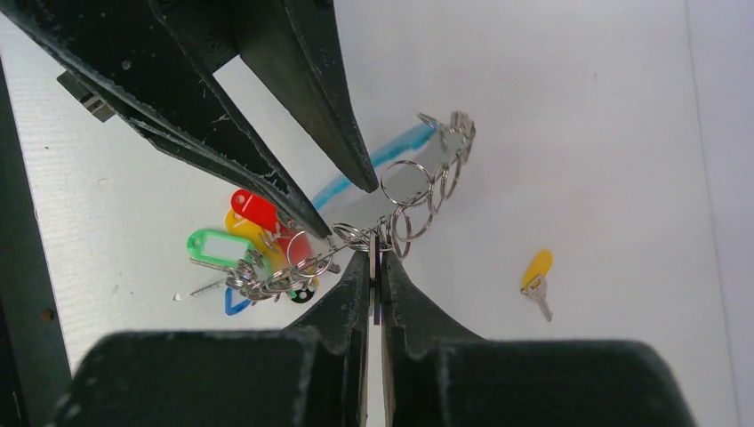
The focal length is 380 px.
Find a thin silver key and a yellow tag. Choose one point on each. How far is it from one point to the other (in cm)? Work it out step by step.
Thin silver key: at (535, 291), depth ~ 38.4 cm
Yellow tag: at (541, 266), depth ~ 38.9 cm
Offset in the image plane ~ 2.6 cm
Depth offset = 38.9 - 38.4 = 0.5 cm
Distance = sqrt(offset in the image plane**2 + depth offset**2) = sqrt(2.6**2 + 0.5**2) = 2.6 cm
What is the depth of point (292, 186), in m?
0.132
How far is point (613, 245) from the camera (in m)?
0.428
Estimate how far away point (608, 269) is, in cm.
42.5
